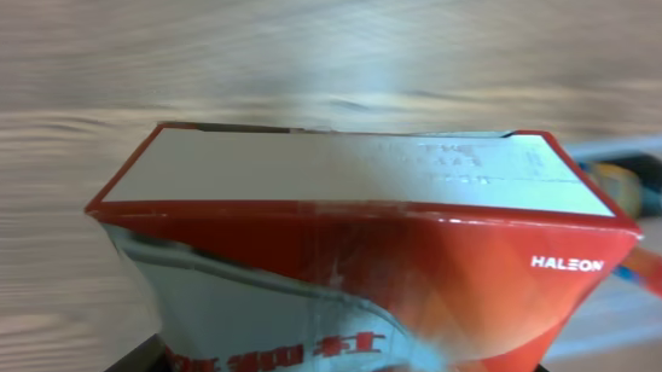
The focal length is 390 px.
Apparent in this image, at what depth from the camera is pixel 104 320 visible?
1.049ft

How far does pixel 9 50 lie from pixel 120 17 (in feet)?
0.269

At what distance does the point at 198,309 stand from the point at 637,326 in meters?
0.464

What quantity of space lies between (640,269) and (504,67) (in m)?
0.182

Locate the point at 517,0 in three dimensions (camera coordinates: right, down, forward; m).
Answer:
(0.149, -0.148, 0.310)

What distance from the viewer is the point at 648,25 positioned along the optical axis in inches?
12.76

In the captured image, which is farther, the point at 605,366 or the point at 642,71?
the point at 605,366

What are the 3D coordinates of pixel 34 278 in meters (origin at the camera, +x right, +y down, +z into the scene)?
(-0.235, 0.073, 0.308)

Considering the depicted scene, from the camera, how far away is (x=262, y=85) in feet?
0.988

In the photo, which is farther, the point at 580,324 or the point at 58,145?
the point at 580,324

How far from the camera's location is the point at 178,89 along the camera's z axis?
0.295m

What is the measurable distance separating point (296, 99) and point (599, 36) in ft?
0.841

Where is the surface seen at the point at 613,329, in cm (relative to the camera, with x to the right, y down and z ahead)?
(27.1, 13.8, 37.3)

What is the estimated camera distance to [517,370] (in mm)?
60

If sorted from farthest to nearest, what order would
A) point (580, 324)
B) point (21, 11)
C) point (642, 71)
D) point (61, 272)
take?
1. point (580, 324)
2. point (642, 71)
3. point (61, 272)
4. point (21, 11)

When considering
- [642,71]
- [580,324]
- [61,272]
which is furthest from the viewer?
[580,324]

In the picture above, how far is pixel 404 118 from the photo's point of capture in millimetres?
317

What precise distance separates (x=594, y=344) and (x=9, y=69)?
0.550m

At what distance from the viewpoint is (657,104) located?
0.337 meters

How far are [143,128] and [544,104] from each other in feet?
1.062

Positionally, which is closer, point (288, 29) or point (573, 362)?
point (288, 29)

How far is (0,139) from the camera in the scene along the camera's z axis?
0.946 feet

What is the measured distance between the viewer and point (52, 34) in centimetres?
28.0
